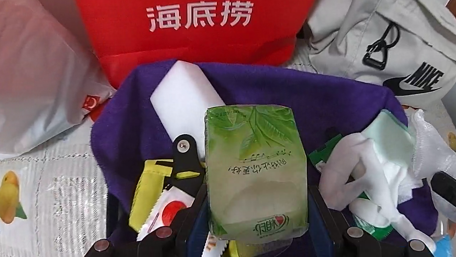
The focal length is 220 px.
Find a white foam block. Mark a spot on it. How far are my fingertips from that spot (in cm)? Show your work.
Where the fingertips would meet: at (258, 191), depth ≈ 13.1 cm
White foam block: at (183, 97), depth ≈ 17.1 cm
Forward = object depth - fingertip depth = 17.1 - 13.1 = 4.0 cm
Right of the fingertips ≈ -6.2 cm
Down from the fingertips ≈ -6.5 cm
Straight-line distance = √(forward² + right² + down²) = √(4.0² + (-6.2)² + (-6.5)²) = 9.8 cm
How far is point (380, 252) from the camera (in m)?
0.062
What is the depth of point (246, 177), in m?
0.106
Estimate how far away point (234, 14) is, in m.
0.180
